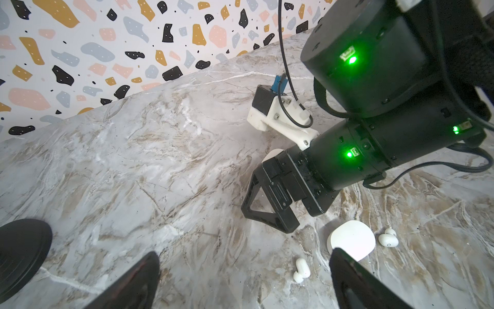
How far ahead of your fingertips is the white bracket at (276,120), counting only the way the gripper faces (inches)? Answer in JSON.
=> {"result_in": 5.6}
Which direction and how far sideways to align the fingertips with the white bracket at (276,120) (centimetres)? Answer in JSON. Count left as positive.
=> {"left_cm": -4.2}
